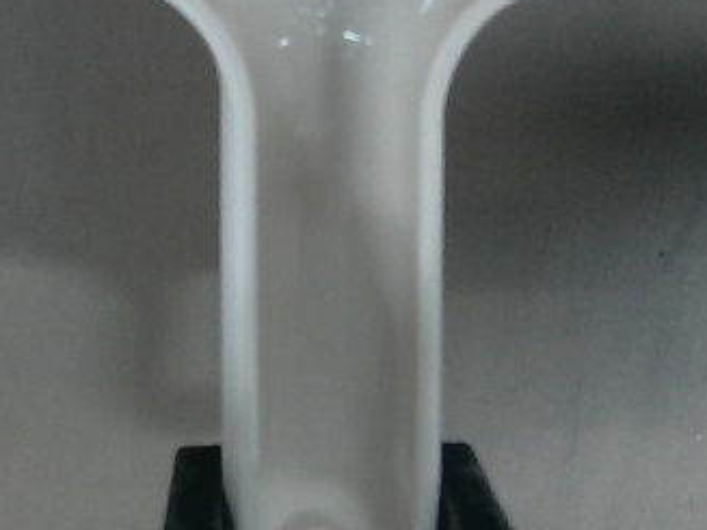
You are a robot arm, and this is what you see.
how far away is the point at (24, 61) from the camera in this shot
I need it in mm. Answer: Around 198mm.
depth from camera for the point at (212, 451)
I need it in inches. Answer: Around 6.0in.
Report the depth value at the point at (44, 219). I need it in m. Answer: Around 0.208m.
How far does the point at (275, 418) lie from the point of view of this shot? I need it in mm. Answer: Around 155mm.
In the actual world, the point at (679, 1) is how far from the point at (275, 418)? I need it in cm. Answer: Around 12.5cm.
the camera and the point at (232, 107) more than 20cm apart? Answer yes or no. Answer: No.
